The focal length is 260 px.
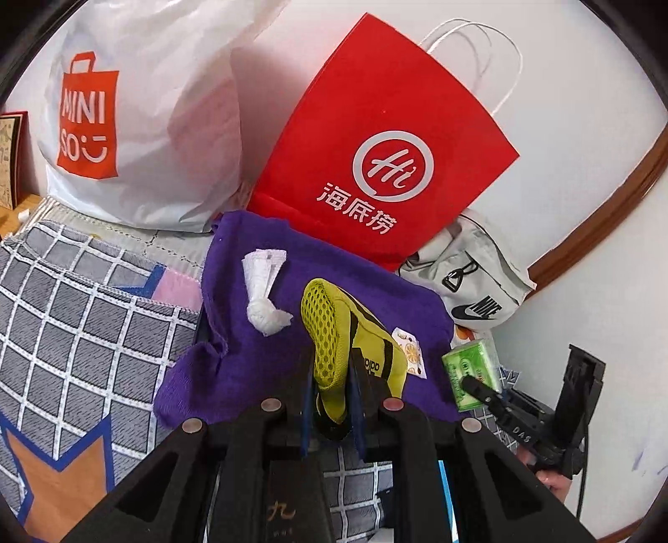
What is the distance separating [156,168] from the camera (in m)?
0.144

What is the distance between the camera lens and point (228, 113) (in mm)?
166

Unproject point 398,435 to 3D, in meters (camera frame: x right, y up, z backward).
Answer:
(0.020, -0.042, -0.065)

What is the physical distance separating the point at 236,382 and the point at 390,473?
19.3 cm

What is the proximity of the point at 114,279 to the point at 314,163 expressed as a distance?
0.736 ft

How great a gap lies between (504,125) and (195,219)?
461 mm

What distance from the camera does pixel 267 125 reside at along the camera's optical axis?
10.78 inches

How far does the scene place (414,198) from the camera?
26.6 centimetres

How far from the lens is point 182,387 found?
14.1 cm

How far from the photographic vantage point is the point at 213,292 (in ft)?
0.640

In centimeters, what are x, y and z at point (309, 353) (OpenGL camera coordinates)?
(-0.9, -2.8, -11.3)

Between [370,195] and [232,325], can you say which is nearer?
[232,325]

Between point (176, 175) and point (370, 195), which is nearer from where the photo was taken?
point (176, 175)

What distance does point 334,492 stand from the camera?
186 mm

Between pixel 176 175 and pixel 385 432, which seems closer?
pixel 385 432

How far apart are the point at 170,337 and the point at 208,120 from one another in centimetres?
17.6

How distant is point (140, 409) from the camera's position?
0.138m

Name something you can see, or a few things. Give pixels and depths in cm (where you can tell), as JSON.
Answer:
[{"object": "purple cloth", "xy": [259, 355], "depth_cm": 22.2}, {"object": "red paper bag", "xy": [384, 146], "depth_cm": 21.8}, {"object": "small yellow pouch", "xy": [355, 341]}, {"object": "white plastic bag", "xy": [138, 117]}, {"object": "grey checked cover", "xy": [84, 334]}]
